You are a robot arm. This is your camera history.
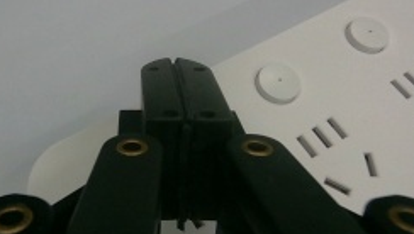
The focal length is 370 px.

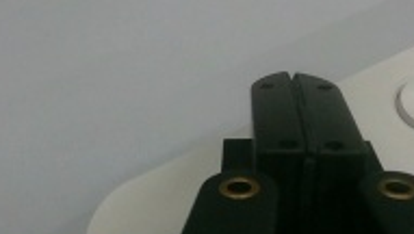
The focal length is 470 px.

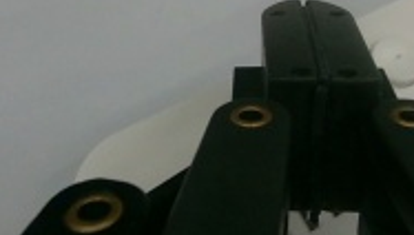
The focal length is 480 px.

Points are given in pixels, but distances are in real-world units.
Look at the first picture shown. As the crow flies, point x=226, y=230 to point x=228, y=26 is 4.6 inches.
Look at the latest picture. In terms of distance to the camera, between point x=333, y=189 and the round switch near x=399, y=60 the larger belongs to the round switch near x=399, y=60.
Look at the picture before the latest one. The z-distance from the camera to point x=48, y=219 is 5.5 inches.
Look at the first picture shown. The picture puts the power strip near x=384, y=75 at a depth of 5.5 inches.
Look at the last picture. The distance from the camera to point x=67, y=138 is 6.1 inches.
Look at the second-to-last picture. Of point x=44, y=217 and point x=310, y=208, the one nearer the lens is point x=310, y=208.
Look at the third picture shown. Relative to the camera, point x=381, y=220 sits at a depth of 2.9 inches.
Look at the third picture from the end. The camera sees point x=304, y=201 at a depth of 2.6 inches.
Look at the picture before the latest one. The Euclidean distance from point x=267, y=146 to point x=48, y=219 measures 3.2 inches.
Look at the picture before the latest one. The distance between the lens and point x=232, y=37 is 6.6 inches.
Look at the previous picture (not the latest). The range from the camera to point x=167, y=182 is 4.3 inches.
